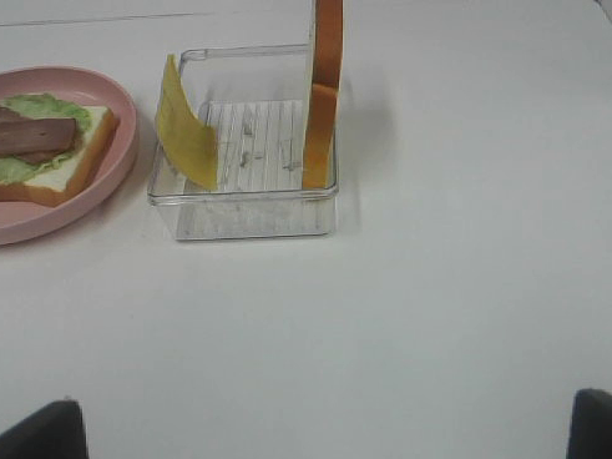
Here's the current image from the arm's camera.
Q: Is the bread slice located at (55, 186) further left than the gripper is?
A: yep
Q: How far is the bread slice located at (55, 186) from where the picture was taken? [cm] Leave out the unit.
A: 47.9
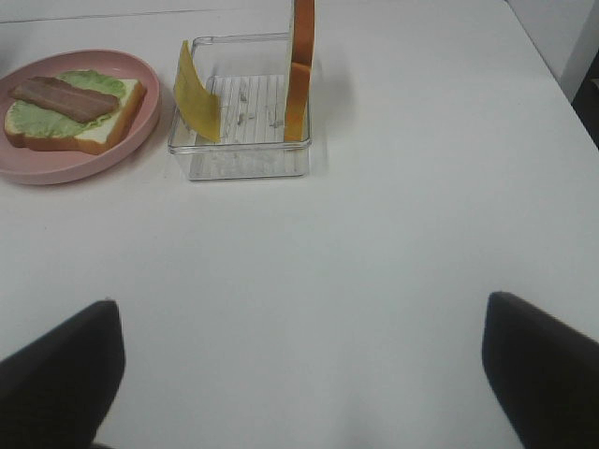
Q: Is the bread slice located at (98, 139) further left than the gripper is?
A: yep
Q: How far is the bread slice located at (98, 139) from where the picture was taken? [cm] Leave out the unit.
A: 47.7
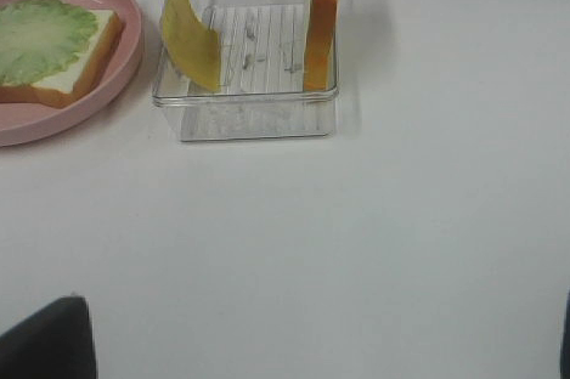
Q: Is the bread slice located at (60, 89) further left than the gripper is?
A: yep
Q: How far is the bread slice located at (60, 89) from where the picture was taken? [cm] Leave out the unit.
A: 47.6
